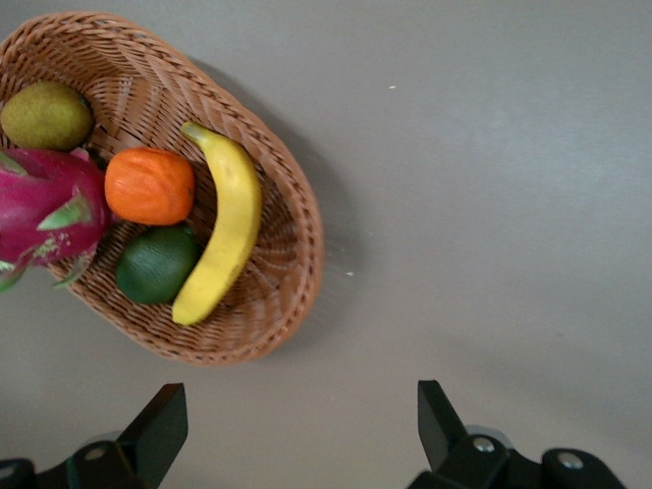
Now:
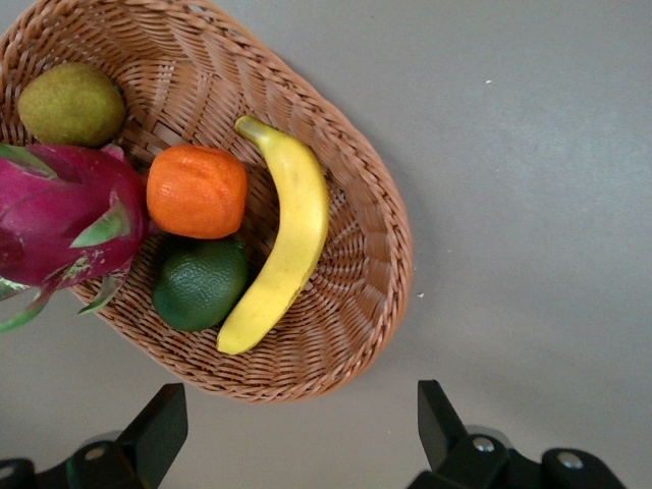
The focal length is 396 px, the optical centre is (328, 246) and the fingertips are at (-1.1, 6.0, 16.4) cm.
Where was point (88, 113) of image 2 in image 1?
[57, 123]
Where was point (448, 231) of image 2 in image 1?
[369, 217]
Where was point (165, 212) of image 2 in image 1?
[119, 202]
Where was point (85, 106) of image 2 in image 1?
[54, 117]
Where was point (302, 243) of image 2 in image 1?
[236, 227]
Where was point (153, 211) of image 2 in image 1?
[110, 202]
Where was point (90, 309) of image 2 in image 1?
[61, 284]
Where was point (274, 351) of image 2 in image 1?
[224, 323]
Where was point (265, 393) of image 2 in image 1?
[212, 357]
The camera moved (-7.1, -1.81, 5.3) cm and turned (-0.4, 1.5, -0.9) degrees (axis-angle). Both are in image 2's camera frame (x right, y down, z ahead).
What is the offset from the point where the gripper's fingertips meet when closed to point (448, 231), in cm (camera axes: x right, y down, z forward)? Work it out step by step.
In image 1: (369, 217)
Lens distortion: small
With the camera's turn undone = (369, 217) rotated by (0.4, -1.5, 0.9) degrees = (359, 215)
Shift in x = 359 − 448 = -89 px
Pixels from centre = 359 − 328 = 31 px
Depth = (focal length × move right − pixels from centre × move ahead) ÷ shift = (396 × (-7.1) − 31 × 5.3) ÷ (-89) = (-2811.6 − 164.3) ÷ (-89) = -2975.9 ÷ (-89) = 33.4 cm
Right of the camera = (x − centre x) × depth ÷ focal length = (448 − 328) × 33.4 ÷ 396 = 10.1 cm
Down from the camera = (y − centre y) × depth ÷ focal length = (231 − 246) × 33.4 ÷ 396 = -1.3 cm
Offset = (right, down, depth) − fingertips = (10.1, -1.3, 33.4) − (-1.1, 6.0, 16.4) = (11.2, -7.3, 17.0) cm
If I closed now, would that point be between the fingertips? no
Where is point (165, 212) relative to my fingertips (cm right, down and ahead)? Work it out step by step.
In image 1: (119, 202)
Lens distortion: small
With the camera's turn undone = (119, 202) rotated by (0.4, -1.5, 0.9) degrees = (106, 195)
Shift in x = 106 − 165 = -59 px
Pixels from centre = 106 − 328 = -222 px
Depth = (focal length × move right − pixels from centre × move ahead) ÷ shift = (396 × (-7.1) − (-222) × 5.3) ÷ (-59) = (-2811.6 − (-1176.6)) ÷ (-59) = -1635 ÷ (-59) = 27.7 cm
Right of the camera = (x − centre x) × depth ÷ focal length = (165 − 328) × 27.7 ÷ 396 = -11.4 cm
Down from the camera = (y − centre y) × depth ÷ focal length = (212 − 246) × 27.7 ÷ 396 = -2.4 cm
Offset = (right, down, depth) − fingertips = (-11.4, -2.4, 27.7) − (-1.1, 6.0, 16.4) = (-10.3, -8.4, 11.3) cm
If I closed now, would that point be between the fingertips? no
